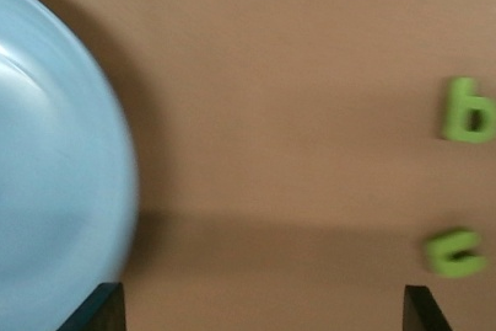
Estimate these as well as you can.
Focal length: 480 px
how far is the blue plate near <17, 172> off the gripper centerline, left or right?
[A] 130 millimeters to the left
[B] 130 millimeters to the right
A
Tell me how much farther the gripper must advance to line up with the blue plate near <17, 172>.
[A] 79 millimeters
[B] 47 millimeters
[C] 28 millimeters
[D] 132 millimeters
A
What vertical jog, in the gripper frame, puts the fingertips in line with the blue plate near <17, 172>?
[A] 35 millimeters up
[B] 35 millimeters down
A
